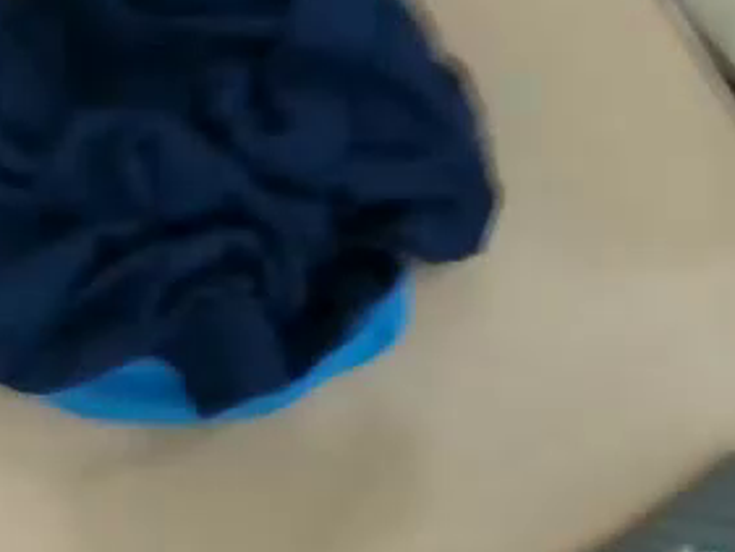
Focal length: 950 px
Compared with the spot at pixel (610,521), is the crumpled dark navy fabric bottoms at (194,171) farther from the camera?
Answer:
no
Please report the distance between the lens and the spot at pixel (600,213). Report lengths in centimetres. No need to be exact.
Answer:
roughly 51 cm
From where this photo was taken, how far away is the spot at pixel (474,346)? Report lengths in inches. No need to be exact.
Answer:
roughly 19 in
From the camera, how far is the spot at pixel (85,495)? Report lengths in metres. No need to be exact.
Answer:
roughly 0.44 m
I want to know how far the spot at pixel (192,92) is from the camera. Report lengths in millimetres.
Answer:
roughly 377 mm
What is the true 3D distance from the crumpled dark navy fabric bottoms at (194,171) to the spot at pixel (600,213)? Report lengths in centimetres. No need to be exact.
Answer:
roughly 25 cm
